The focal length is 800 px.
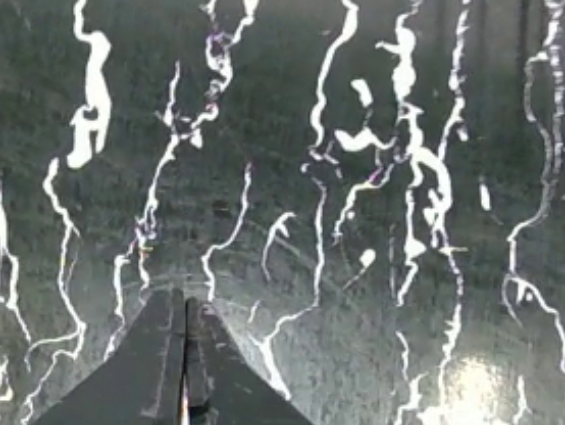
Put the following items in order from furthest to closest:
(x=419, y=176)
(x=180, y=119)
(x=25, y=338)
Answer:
(x=419, y=176), (x=180, y=119), (x=25, y=338)

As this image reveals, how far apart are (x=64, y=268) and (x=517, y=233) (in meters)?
0.190

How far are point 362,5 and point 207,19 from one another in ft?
0.220

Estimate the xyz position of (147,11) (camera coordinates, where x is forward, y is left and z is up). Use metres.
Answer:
(0.309, 0.053, 0.079)

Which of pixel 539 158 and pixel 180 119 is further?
pixel 539 158

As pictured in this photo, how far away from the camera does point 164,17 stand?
1.019 feet

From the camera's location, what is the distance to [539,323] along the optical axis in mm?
349

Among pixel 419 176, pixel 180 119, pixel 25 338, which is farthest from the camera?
pixel 419 176

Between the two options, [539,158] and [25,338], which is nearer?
[25,338]

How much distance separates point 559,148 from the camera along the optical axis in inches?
14.18

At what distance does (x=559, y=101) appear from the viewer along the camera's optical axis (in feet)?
1.188

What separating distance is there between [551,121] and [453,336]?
0.342 feet

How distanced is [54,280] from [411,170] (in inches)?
5.98

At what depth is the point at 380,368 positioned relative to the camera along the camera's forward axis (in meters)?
0.325

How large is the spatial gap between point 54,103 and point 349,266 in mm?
133

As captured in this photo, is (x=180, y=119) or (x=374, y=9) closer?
(x=180, y=119)

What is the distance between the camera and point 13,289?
284 mm

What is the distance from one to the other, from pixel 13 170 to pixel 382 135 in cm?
14.9

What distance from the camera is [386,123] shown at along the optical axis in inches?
13.22

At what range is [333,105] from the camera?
329 mm

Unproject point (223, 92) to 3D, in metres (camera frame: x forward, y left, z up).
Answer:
(0.315, 0.024, 0.047)

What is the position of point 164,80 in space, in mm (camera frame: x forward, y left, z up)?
(308, 47, 51)

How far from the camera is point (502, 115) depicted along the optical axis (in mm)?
353
